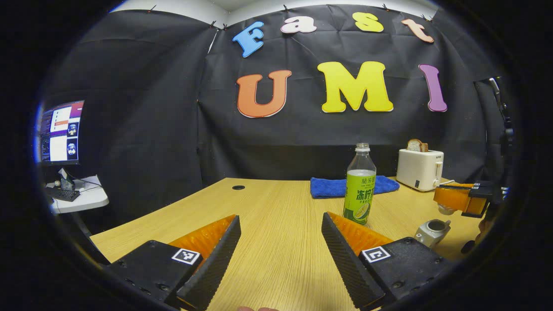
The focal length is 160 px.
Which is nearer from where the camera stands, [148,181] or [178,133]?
[148,181]

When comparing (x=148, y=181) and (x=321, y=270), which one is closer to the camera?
(x=321, y=270)

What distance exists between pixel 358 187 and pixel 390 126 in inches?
19.12

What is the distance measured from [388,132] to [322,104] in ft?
1.033

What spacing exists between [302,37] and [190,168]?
101.4 centimetres

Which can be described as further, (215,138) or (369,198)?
(215,138)

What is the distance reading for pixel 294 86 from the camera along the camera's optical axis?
67.2cm

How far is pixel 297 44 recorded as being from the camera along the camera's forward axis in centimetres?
67.1

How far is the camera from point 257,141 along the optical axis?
717 mm

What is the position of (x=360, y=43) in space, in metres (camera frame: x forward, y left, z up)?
(0.547, -0.431, 0.655)

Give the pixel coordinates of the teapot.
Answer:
(432, 231)

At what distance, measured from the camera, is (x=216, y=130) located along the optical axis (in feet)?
2.601

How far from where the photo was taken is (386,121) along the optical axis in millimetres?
546

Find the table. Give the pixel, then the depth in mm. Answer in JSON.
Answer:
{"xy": [269, 203], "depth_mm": 442}

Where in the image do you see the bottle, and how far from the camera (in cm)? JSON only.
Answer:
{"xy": [360, 187], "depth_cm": 25.4}

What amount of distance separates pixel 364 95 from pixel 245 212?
0.672 meters

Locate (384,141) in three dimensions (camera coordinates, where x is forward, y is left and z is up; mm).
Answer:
(556, -446, 62)

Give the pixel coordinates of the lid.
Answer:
(443, 209)

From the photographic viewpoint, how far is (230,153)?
2.555ft

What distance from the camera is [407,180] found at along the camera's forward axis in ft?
1.463

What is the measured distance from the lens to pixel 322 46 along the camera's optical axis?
2.031 feet
